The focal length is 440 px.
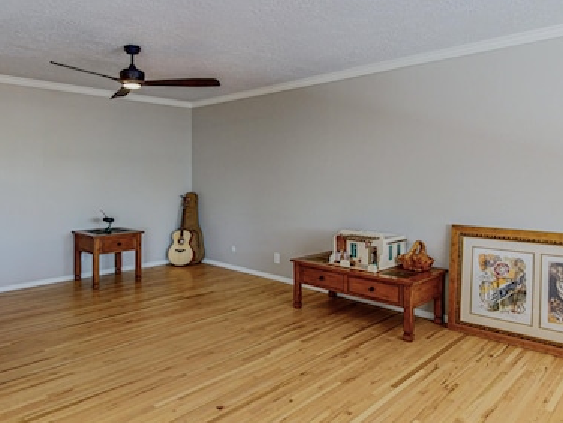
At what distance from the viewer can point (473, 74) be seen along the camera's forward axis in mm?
3745

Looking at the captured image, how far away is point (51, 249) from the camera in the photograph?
5.39 m

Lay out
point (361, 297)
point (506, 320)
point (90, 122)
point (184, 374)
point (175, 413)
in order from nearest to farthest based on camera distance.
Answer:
point (175, 413)
point (184, 374)
point (506, 320)
point (361, 297)
point (90, 122)

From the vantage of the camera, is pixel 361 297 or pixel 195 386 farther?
pixel 361 297

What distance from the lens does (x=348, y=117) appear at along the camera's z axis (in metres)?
4.69

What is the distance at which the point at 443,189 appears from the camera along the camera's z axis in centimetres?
403

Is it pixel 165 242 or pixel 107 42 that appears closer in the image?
pixel 107 42

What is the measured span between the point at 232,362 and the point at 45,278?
3.31 m

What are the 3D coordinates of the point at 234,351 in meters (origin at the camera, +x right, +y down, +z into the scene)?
(-0.36, 1.05, 3.42)

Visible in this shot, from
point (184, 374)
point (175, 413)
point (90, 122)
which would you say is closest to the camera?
point (175, 413)

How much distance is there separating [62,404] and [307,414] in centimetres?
144

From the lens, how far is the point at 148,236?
6341mm

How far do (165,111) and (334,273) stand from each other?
3.71 meters

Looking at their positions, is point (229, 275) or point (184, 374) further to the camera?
point (229, 275)

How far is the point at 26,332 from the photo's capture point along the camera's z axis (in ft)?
12.3

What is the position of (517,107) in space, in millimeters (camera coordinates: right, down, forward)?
(1921, -858, 3552)

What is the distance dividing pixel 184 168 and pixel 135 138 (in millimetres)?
913

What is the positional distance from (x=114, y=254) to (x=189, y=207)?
1221 millimetres

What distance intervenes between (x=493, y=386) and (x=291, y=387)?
129 centimetres

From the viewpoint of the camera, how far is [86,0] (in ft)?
8.84

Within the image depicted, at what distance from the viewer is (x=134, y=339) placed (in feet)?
11.9

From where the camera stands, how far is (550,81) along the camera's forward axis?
11.0ft

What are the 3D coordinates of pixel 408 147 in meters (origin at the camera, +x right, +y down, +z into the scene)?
(1.23, -0.63, 4.24)
